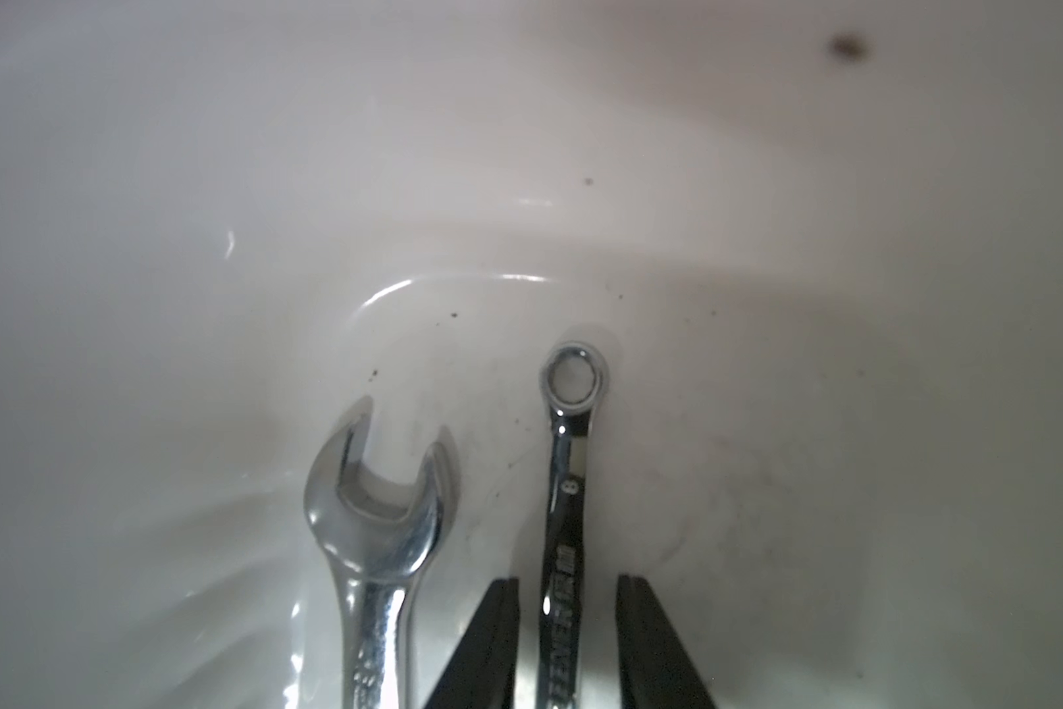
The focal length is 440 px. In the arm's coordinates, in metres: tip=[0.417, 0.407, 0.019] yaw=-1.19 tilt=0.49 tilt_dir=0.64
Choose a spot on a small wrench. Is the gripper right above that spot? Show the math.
Small wrench: pixel (565, 504)
Spot straight below the gripper: (560, 603)
Gap right in the image ≈ 0.001 m
Gap up in the image ≈ 0.020 m
Image right, in the arm's axes = (cos(yaw), sin(yaw)) = (cos(-1.19), sin(-1.19)) = (0.372, -0.928)
Image up, in the arm's axes = (-sin(yaw), cos(yaw)) = (0.928, 0.372)
Move = gap right * image right + gap up * image up = 0.001 * (0.372, -0.928) + 0.020 * (0.928, 0.372) = (0.019, 0.007) m
Target = tip + move = (0.417, 0.407) + (0.019, 0.007) = (0.436, 0.414) m
Length of the move = sqrt(0.019^2 + 0.007^2) = 0.02025 m
Lined up (within 0.02 m)? 0.02025 >= 0.02, so no
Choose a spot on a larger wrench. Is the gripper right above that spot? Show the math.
Larger wrench: pixel (374, 538)
Spot straight below the gripper: (560, 603)
Gap right in the image ≈ -0.042 m
Gap up in the image ≈ 0.011 m
Image right, in the arm's axes = (cos(yaw), sin(yaw)) = (cos(-1.19), sin(-1.19)) = (0.372, -0.928)
Image up, in the arm's axes = (-sin(yaw), cos(yaw)) = (0.928, 0.372)
Move = gap right * image right + gap up * image up = -0.042 * (0.372, -0.928) + 0.011 * (0.928, 0.372) = (-0.005, 0.043) m
Target = tip + move = (0.417, 0.407) + (-0.005, 0.043) = (0.412, 0.450) m
Length of the move = sqrt((-0.005)^2 + 0.043^2) = 0.043 m
Lined up (within 0.02 m)? 0.043 >= 0.02, so no
